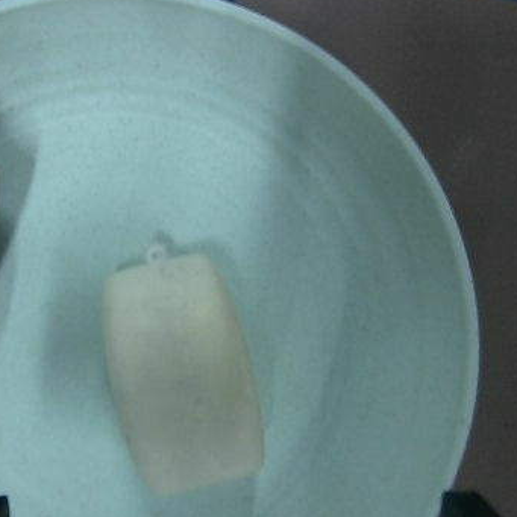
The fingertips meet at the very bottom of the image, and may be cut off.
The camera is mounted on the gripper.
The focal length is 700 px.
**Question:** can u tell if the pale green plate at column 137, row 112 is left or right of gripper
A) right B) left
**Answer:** B

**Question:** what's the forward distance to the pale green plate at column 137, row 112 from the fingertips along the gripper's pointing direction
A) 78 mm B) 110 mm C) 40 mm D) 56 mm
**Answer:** D

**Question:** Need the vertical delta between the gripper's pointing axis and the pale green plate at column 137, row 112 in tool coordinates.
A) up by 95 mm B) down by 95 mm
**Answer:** A

